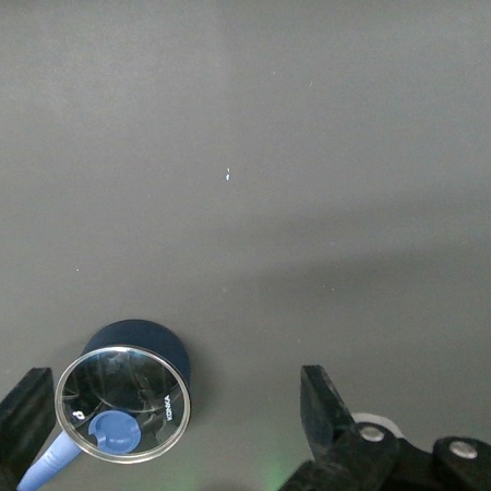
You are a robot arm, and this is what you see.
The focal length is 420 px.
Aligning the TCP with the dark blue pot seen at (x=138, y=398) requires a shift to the left.
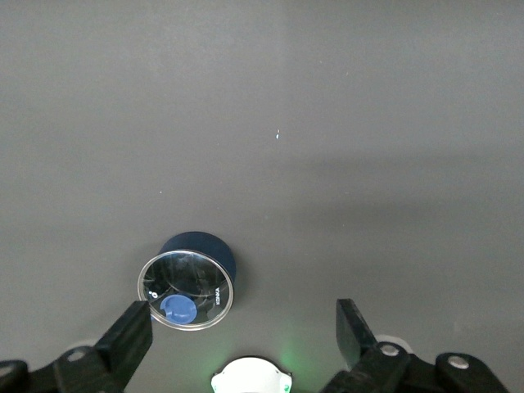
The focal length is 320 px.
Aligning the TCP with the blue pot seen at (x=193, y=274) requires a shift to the left.
